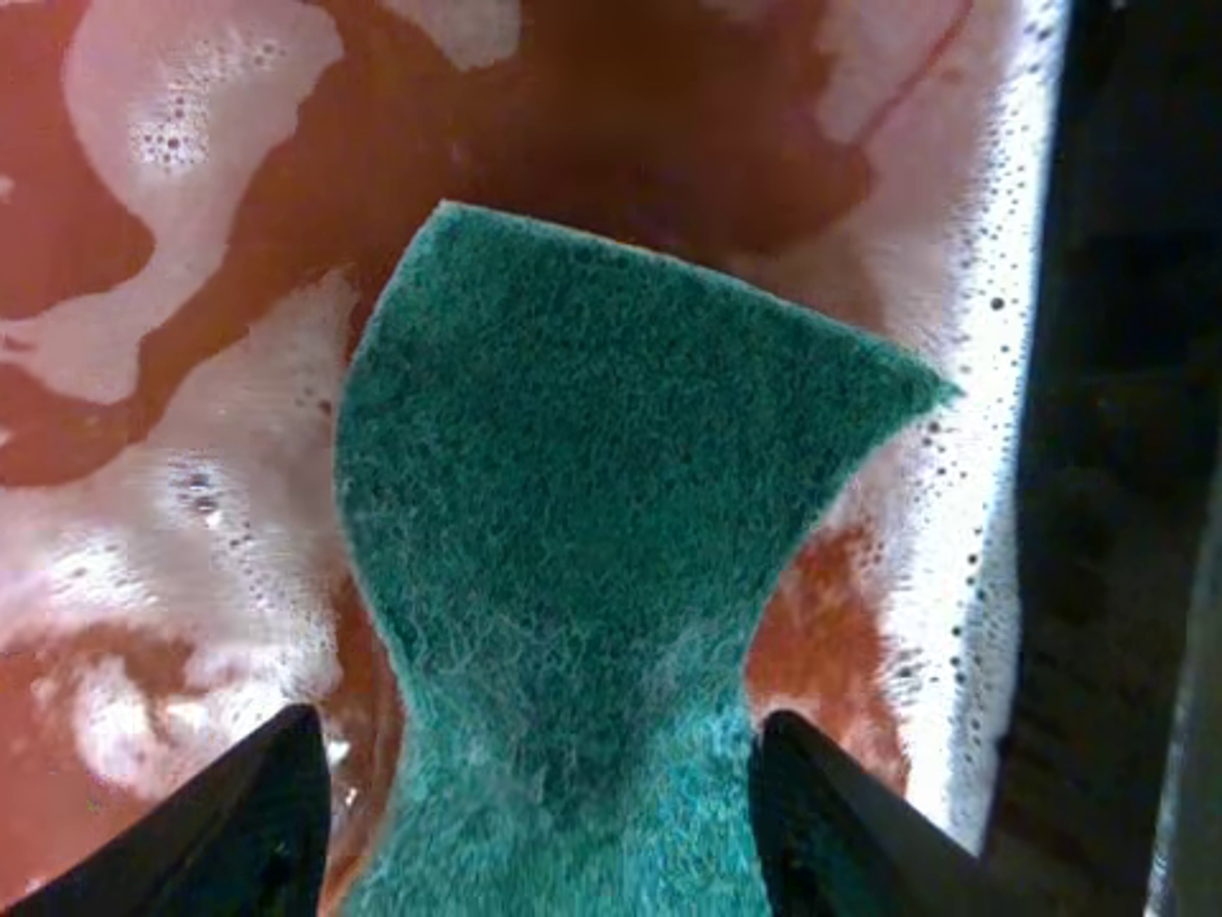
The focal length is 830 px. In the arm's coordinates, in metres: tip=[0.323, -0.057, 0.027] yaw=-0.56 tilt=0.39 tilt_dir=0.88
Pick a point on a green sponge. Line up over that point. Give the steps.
Green sponge: at (586, 510)
Spot straight below the gripper: (533, 749)
Gap right in the picture ≈ 0.006 m
Gap up in the picture ≈ 0.028 m
Picture right, in the arm's axes = (cos(yaw), sin(yaw)) = (cos(-0.56), sin(-0.56)) = (0.847, -0.531)
Picture up, in the arm's axes = (-sin(yaw), cos(yaw)) = (0.531, 0.847)
Move = gap right × picture right + gap up × picture up = 0.006 × (0.847, -0.531) + 0.028 × (0.531, 0.847) = (0.020, 0.021) m
New position = tip + move = (0.323, -0.057) + (0.020, 0.021) = (0.343, -0.036) m
Length of the move = √(0.020² + 0.021²) = 0.029 m
Lined up to begin with (within 0.02 m)? 0.029 ≥ 0.02, so no
